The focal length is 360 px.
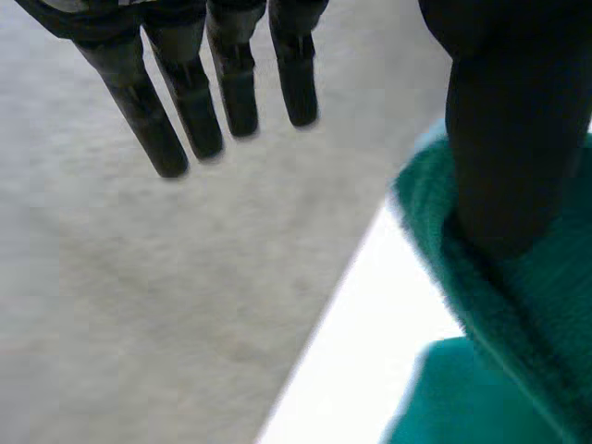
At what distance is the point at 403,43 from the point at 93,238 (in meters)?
1.07

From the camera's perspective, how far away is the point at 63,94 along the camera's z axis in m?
0.72

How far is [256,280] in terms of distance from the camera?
75.3 cm

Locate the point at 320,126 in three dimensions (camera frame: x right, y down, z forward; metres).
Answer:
(0.061, -0.256, 0.939)

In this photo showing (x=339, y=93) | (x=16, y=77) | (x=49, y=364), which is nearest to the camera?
(x=49, y=364)

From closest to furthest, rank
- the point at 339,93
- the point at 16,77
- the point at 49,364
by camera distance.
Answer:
the point at 49,364 → the point at 16,77 → the point at 339,93

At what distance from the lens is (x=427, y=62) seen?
118.4 centimetres

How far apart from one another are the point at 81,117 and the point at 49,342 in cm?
43.3

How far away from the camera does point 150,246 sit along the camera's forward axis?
69.6cm

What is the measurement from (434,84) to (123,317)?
1.10 m

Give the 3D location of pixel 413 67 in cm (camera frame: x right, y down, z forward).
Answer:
(37.2, -50.1, 115.0)

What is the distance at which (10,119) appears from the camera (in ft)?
2.21

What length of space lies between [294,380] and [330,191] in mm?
438

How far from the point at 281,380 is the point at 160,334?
0.814ft

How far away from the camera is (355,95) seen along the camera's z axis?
101.8 centimetres

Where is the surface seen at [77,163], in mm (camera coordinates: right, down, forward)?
(-423, -119, 694)

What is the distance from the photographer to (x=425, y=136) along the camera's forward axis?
1.07m

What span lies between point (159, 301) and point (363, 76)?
0.82 meters

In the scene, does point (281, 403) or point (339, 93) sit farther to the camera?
point (339, 93)

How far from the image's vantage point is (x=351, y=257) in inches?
33.55

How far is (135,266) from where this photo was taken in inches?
26.61

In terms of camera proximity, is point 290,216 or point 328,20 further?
point 328,20

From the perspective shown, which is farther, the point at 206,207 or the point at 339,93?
the point at 339,93
